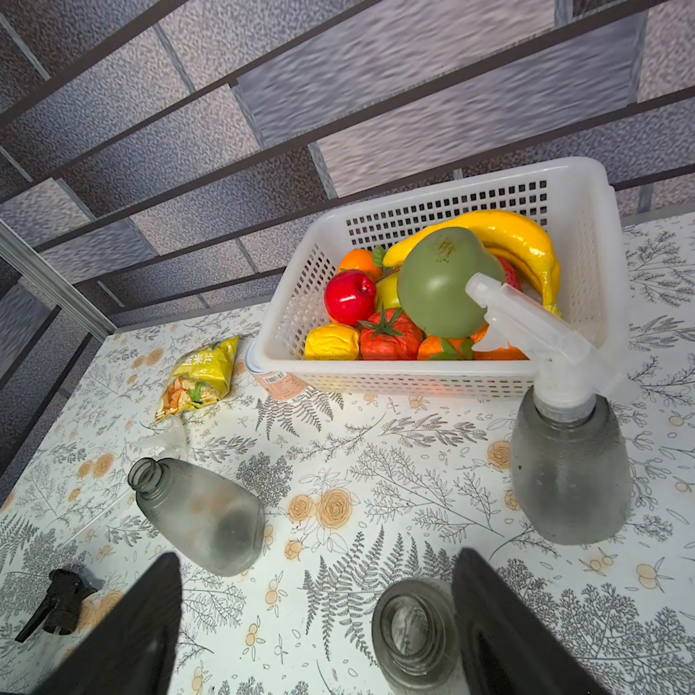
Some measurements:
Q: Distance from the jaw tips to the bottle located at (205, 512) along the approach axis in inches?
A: 7.6 inches
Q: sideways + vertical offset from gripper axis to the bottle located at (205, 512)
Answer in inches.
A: 3.9 inches left; 7.6 inches down
